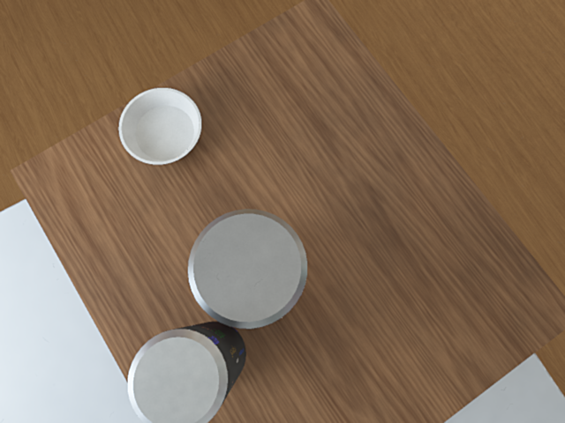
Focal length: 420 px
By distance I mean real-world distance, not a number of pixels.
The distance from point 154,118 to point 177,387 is 10.1 inches.
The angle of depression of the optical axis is 77 deg.
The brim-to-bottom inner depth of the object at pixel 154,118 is 0.6 inches.
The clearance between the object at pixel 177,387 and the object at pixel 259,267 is 0.3 inches.
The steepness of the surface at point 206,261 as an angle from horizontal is 0 deg.
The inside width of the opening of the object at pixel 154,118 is 2.7 inches.
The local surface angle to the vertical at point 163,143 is 90 deg.
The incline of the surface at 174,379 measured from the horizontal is 0 deg.
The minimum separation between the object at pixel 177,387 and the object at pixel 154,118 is 5.5 inches.
